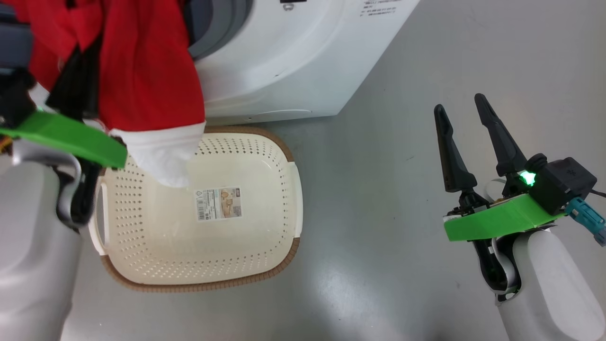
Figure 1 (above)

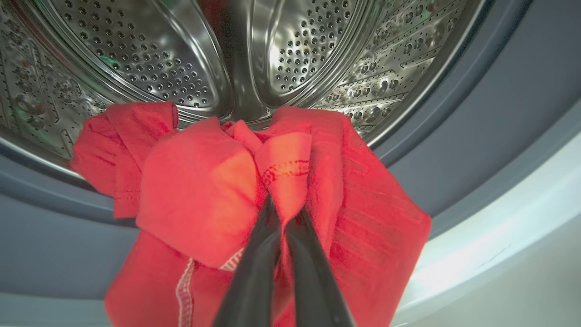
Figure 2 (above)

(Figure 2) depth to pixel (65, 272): 124 mm
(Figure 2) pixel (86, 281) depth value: 127 mm
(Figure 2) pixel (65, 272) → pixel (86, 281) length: 13 mm
